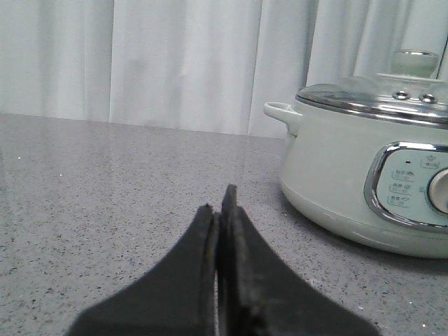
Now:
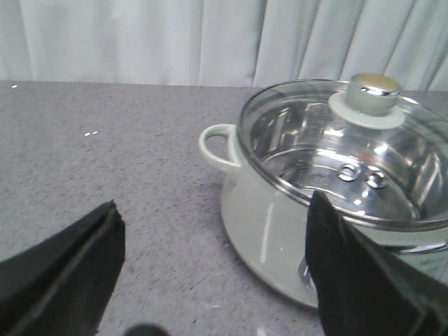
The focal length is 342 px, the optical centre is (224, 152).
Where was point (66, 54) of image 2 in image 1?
[140, 101]
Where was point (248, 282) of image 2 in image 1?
[310, 236]
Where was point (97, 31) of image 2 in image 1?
[168, 83]
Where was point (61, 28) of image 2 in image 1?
[141, 79]
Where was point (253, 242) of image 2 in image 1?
[316, 180]
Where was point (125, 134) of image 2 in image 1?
[186, 152]
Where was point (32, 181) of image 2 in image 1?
[108, 167]
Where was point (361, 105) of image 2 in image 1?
[406, 66]
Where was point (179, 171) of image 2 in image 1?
[235, 173]
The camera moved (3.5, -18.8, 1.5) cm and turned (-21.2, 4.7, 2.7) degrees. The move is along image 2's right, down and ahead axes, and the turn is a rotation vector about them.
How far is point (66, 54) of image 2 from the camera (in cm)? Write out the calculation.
In image 1: (140, 101)
Lens distortion: small
Without the rotation = (140, 101) rotated by (21.2, -4.7, -2.7) degrees = (89, -41)
Disparity in y = -41 − 54 = -95 px
Pixels from centre = -41 − 152 = -193 px
Depth = (focal length × move down − pixels from centre × move ahead) / disparity = (342 × (-18.8) − (-193) × 1.5) / (-95) = (-6429.6 − (-289.5)) / (-95) = -6140.1 / (-95) = 64.6 cm
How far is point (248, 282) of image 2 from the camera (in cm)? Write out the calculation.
In image 1: (310, 236)
Lens distortion: small
Without the rotation = (310, 236) rotated by (21.2, -4.7, -2.7) degrees = (280, 104)
Disparity in y = 104 − 282 = -178 px
Pixels from centre = 104 − 152 = -48 px
Depth = (focal length × move down − pixels from centre × move ahead) / disparity = (342 × (-18.8) − (-48) × 1.5) / (-178) = (-6429.6 − (-72)) / (-178) = -6357.6 / (-178) = 35.7 cm
